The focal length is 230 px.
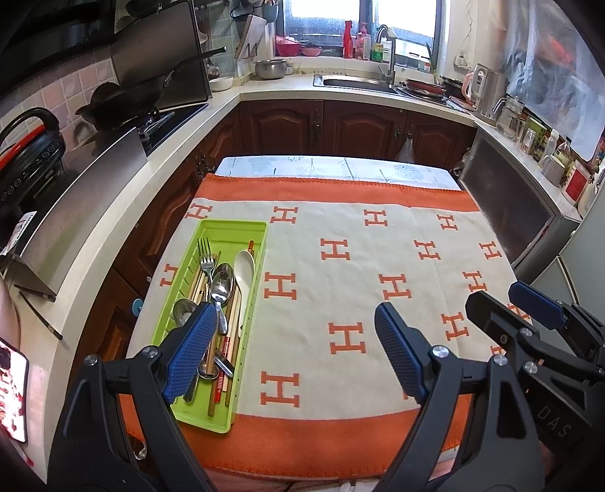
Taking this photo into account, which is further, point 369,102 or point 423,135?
point 423,135

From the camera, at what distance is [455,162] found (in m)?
0.924

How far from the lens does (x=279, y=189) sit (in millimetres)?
485

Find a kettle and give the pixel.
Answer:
(487, 90)

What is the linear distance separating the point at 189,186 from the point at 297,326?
46.9 centimetres

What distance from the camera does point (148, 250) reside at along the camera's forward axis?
0.411 meters

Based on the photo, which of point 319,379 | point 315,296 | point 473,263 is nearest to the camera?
point 319,379

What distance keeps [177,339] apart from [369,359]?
25.1 cm

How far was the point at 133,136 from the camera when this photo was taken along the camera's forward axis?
357 mm

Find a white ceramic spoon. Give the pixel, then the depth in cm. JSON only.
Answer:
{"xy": [244, 265], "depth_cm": 32.7}

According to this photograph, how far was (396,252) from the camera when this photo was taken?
37.1cm

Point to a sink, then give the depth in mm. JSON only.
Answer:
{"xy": [355, 81], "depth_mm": 1018}

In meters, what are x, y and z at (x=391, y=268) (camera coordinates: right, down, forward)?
(0.152, 0.050, 0.349)

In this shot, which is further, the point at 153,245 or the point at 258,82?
the point at 258,82

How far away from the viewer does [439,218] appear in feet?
1.411

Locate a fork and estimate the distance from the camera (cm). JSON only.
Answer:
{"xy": [206, 257], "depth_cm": 34.9}

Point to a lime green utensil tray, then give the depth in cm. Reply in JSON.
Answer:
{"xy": [226, 231], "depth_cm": 37.1}

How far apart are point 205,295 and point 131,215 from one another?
0.646 ft

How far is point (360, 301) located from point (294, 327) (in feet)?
0.327

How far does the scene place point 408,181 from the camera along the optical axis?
0.528m

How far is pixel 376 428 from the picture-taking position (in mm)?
191

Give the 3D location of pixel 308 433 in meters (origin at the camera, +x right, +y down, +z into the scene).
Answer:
(0.014, 0.220, 0.194)

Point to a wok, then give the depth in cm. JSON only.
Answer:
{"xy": [125, 101], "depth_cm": 44.5}
